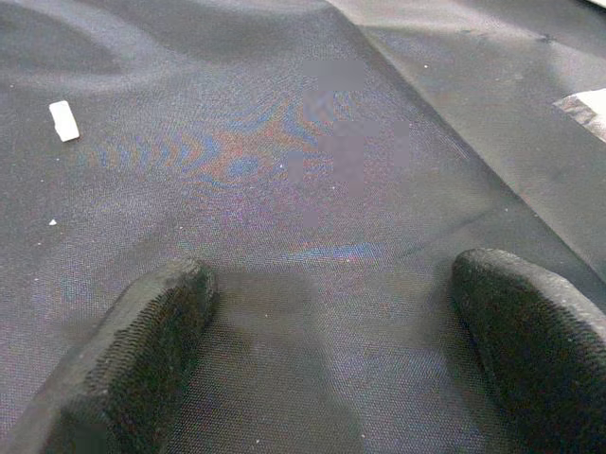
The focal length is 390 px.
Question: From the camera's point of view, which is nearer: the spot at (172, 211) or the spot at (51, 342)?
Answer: The spot at (51, 342).

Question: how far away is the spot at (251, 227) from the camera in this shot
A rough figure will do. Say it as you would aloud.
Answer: Twelve centimetres.

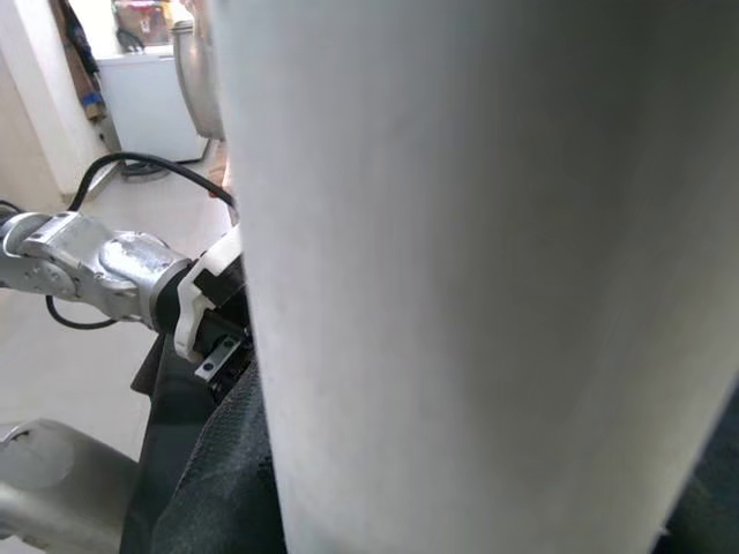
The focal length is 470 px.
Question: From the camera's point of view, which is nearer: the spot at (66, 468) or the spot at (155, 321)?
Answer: The spot at (155, 321).

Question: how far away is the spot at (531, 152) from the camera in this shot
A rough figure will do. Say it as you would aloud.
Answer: Four centimetres.

